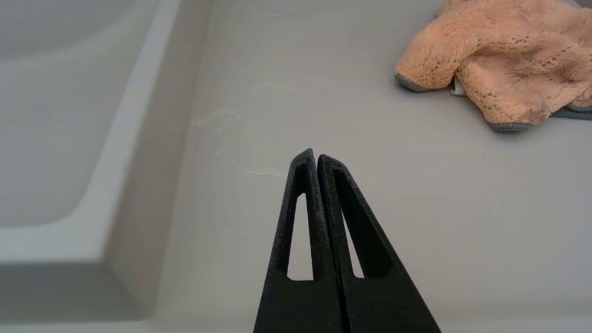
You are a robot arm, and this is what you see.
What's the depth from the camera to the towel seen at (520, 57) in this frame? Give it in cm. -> 26.1 cm.
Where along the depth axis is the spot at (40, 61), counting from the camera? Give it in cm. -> 35.5 cm.
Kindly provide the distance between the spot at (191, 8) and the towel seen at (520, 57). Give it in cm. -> 24.2 cm.
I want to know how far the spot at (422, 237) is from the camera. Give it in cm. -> 20.5 cm.
